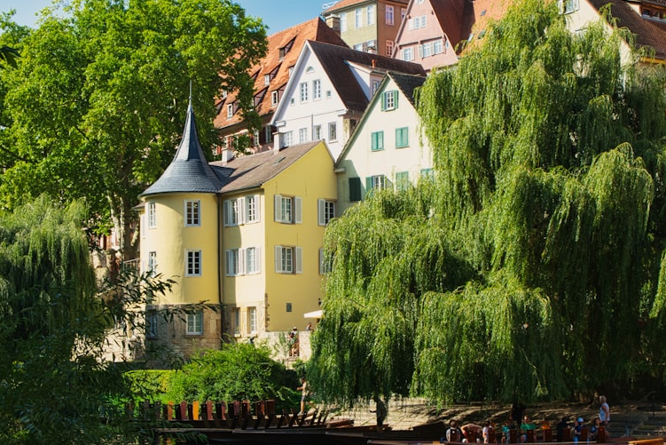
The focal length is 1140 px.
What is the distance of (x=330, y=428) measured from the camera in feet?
111

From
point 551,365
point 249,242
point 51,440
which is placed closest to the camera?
point 51,440

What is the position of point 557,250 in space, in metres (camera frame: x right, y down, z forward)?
(5.46, 0.67, 27.77)

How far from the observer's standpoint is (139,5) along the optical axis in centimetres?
5251

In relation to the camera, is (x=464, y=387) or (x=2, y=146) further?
(x=2, y=146)

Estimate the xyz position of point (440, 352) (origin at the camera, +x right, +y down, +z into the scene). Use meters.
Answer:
(2.56, 3.09, 27.26)

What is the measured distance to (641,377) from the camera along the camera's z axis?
103ft

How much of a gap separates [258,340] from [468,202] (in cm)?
1658

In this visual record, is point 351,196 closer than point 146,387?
No

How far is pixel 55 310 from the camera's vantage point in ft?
51.1

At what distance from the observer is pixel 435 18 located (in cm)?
7110

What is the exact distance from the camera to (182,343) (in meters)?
47.6

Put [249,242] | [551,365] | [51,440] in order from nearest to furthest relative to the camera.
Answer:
[51,440] < [551,365] < [249,242]

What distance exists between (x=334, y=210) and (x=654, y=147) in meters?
22.8

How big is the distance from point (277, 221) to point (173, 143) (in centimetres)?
864

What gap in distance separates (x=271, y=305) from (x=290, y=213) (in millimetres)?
4056

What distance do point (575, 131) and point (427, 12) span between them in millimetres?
44136

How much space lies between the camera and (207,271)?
49.1m

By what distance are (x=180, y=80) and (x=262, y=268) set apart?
10.1 m

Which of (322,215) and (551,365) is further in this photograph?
(322,215)

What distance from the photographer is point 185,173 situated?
49516 mm

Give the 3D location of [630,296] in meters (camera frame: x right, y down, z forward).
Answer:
(7.27, 1.80, 27.85)

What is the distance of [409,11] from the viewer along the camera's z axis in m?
73.5
